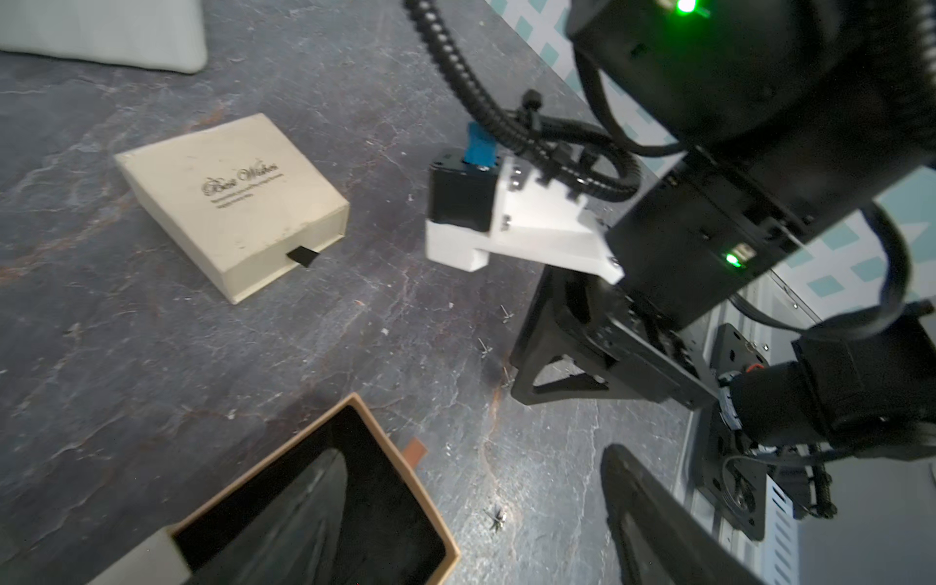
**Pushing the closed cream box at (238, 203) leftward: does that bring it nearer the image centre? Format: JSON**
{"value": "no"}

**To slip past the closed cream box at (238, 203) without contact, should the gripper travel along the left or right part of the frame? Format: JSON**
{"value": "right"}

